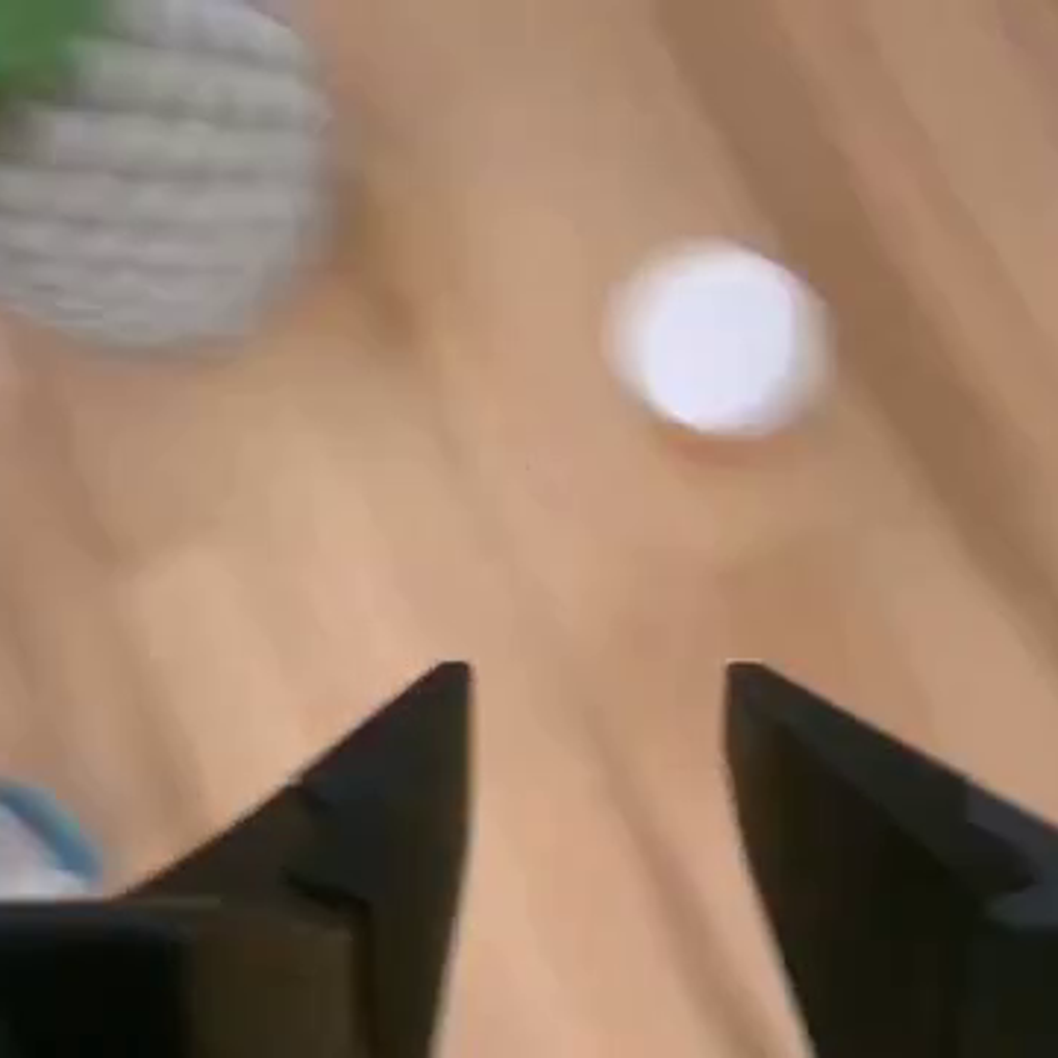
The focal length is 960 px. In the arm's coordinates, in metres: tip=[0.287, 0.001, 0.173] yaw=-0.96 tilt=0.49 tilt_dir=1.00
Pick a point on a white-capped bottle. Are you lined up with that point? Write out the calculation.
White-capped bottle: pixel (718, 342)
Going straight down, the gripper lands at: (677, 652)
Offset right in the image ≈ 0.013 m
Offset up in the image ≈ 0.074 m
Image right, in the arm's axes = (cos(yaw), sin(yaw)) = (cos(-0.96), sin(-0.96)) = (0.574, -0.819)
Image up, in the arm's axes = (-sin(yaw), cos(yaw)) = (0.819, 0.574)
Move = offset right × image right + offset up × image up = 0.013 × (0.574, -0.819) + 0.074 × (0.819, 0.574) = (0.068, 0.032) m
New position = tip + move = (0.287, 0.001) + (0.068, 0.032) = (0.355, 0.033) m
Length of the move = √(0.068² + 0.032²) = 0.075 m
Lined up (within 0.02 m)? 0.075 ≥ 0.02, so no
